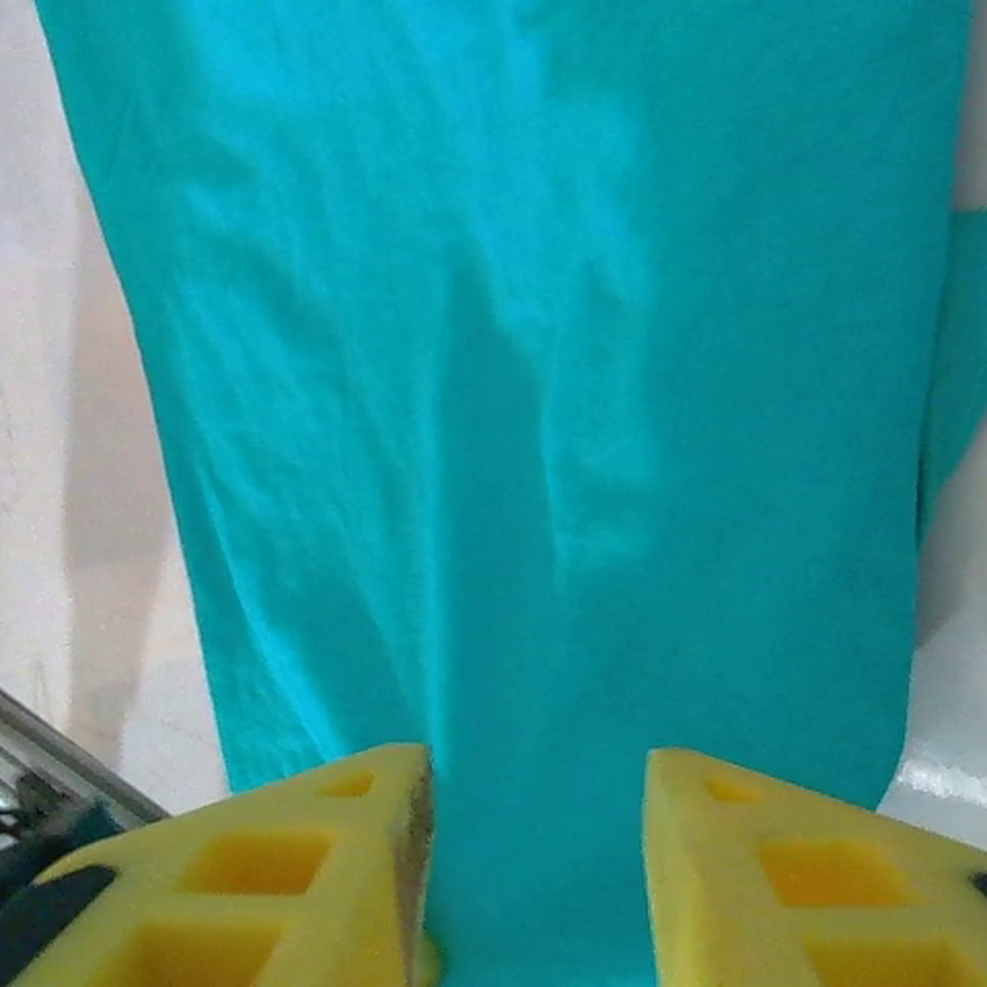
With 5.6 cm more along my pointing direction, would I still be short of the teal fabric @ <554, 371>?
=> Yes
